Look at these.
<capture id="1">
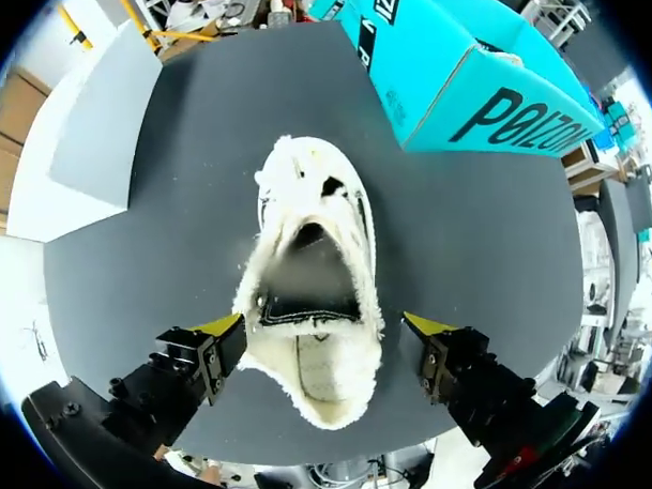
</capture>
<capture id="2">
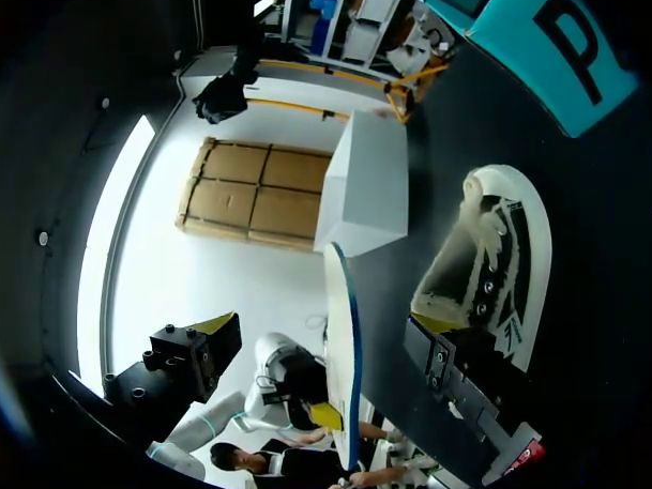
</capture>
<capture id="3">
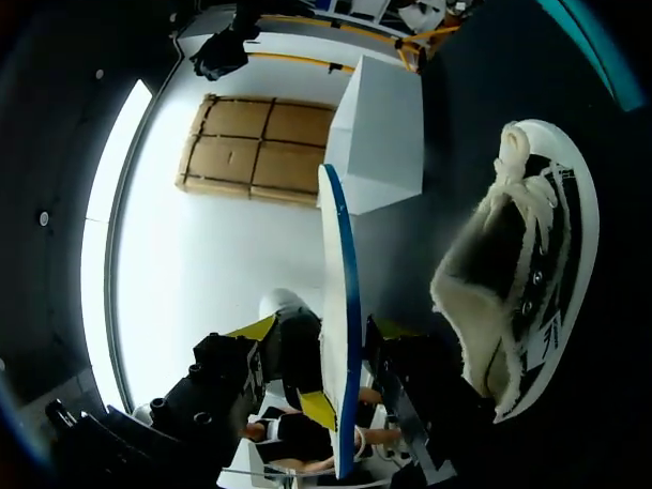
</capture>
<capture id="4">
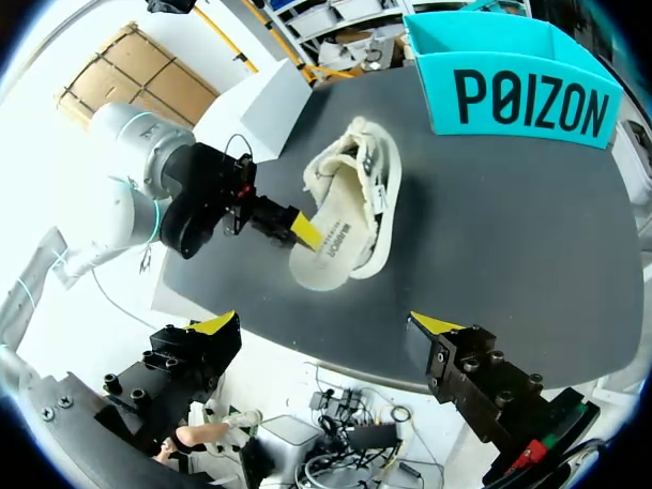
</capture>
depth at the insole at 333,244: 24.2 cm
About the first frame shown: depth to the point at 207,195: 21.7 cm
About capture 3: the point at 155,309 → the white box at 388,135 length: 196.6 cm
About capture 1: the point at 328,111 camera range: 23.1 cm
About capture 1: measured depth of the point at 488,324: 21.4 cm
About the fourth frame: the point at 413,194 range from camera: 31.0 cm
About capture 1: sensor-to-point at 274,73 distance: 23.5 cm
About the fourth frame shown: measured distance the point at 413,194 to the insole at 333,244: 15.7 cm
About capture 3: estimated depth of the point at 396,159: 35.7 cm
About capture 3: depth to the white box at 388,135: 35.3 cm
